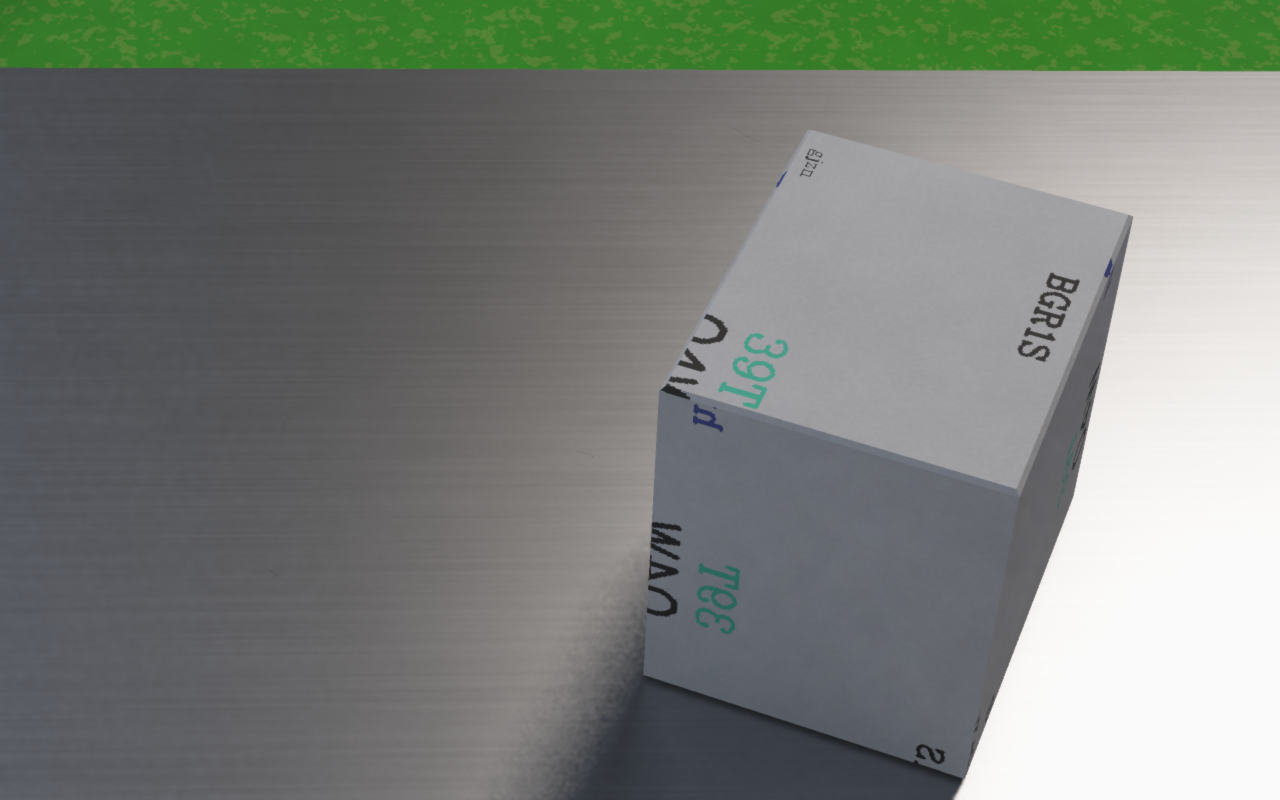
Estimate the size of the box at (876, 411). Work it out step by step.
Real span ≈ 10.0 cm
Opposite edges: (777, 717), (955, 168)
Span in the image = √((955 - 777)² + (717 - 168)²) = 577 px
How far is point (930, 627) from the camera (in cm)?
43.2
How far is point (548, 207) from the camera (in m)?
0.561
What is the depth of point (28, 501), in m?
0.494
